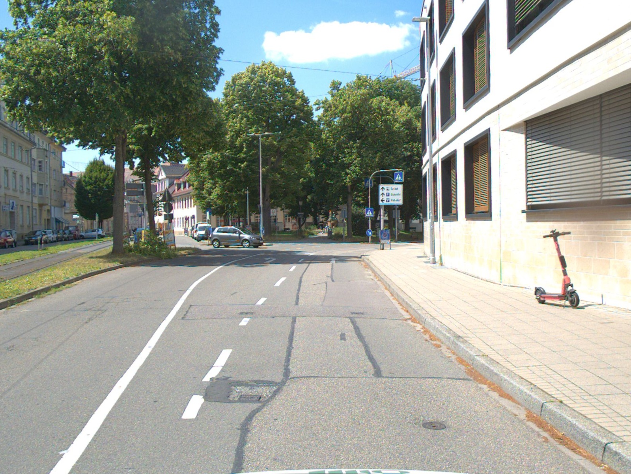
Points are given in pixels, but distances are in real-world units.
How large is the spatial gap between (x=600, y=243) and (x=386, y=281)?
25.2 ft

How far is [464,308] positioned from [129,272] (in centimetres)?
1450

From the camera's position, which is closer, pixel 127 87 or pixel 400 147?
pixel 127 87

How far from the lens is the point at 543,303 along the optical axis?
1084 centimetres

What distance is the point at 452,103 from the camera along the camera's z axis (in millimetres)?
21556

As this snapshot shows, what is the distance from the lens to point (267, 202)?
63.0m

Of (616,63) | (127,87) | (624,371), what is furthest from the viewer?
(127,87)

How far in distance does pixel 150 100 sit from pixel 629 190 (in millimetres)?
23440

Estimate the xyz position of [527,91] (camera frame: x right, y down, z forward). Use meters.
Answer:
(4.26, -2.80, 12.73)

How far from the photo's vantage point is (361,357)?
7.59 metres

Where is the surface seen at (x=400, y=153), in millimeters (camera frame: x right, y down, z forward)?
(8828, -8254, 66241)

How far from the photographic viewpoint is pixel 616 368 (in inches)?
241

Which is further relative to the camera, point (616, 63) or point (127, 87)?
point (127, 87)

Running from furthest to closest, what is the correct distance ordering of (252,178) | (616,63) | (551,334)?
(252,178)
(616,63)
(551,334)

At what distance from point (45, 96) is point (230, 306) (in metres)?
17.6

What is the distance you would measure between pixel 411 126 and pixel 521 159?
60607 millimetres

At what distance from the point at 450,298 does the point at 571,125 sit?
3.80 meters

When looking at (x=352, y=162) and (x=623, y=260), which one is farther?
(x=352, y=162)

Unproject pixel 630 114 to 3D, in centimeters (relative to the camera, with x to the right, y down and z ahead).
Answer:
(491, -182, 986)

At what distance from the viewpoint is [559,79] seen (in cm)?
1109

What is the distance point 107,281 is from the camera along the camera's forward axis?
18746 millimetres

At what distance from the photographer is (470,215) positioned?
17969mm

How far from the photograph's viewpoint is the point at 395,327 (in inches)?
392
